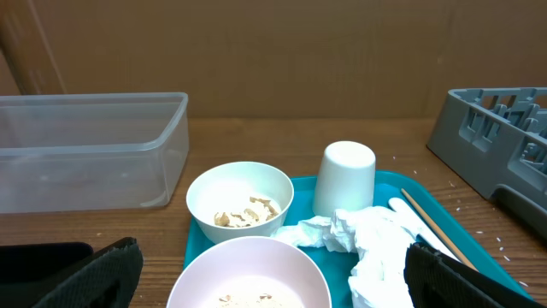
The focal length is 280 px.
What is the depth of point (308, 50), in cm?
54.5
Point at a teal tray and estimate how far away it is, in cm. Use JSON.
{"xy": [337, 263], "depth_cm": 28.5}
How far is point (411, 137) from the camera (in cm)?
53.9
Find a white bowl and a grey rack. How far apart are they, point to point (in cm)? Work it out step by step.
White bowl: pixel (255, 265), depth: about 25.3 cm
Grey rack: pixel (487, 140), depth: about 38.1 cm
Gap across the image: about 33.5 cm
Depth gap = 38.1 - 25.3 = 12.8 cm
Total distance = sqrt(gap across the image^2 + depth gap^2) = sqrt(33.5^2 + 12.8^2) = 35.9 cm
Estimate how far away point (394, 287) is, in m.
0.214
